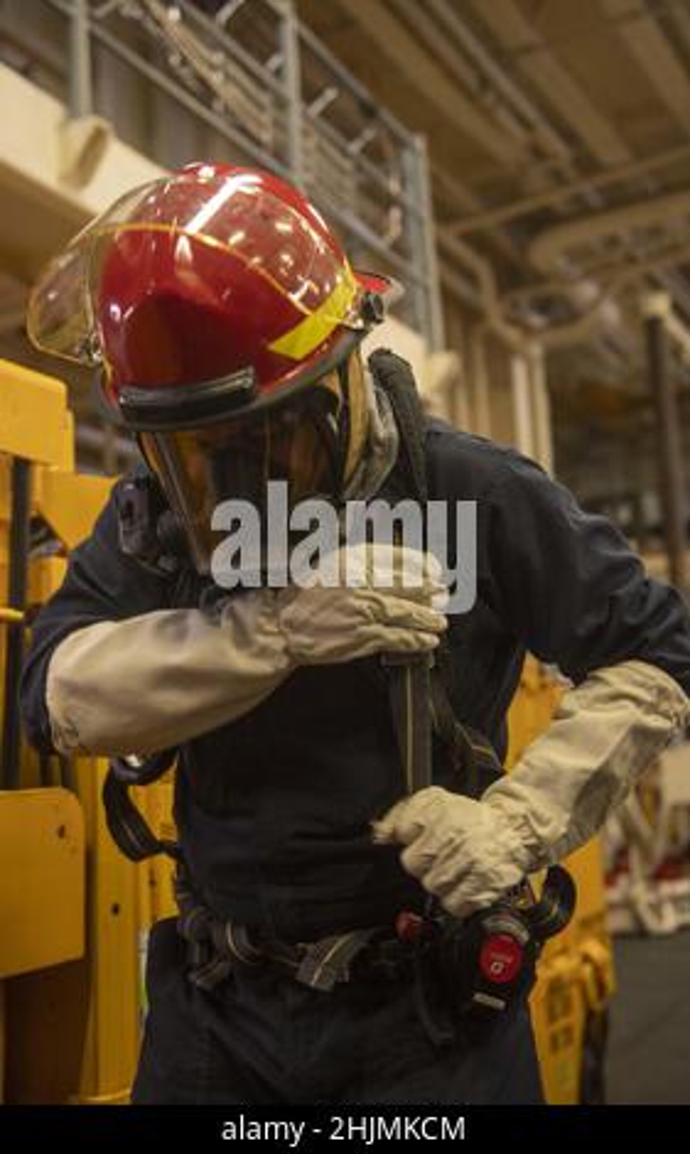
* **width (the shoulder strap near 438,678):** 5cm
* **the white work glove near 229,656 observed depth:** 146cm
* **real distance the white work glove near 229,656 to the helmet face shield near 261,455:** 17cm
